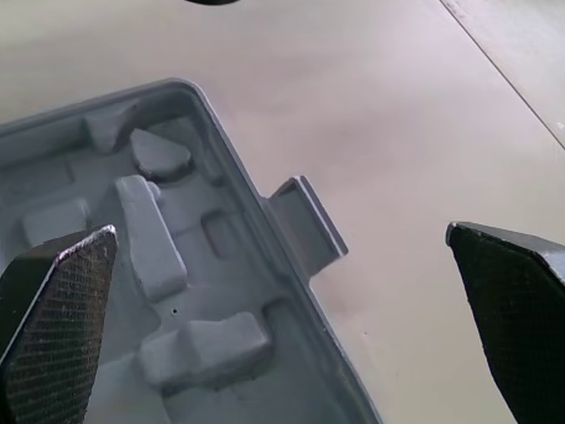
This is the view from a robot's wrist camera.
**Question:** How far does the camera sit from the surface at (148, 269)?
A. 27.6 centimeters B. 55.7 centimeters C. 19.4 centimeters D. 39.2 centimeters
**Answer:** C.

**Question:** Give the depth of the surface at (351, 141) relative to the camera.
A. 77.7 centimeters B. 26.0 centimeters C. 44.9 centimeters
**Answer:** B.

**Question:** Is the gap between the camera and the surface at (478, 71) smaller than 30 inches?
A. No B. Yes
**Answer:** B.

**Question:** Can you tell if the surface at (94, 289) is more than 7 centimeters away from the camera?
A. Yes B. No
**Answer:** A.

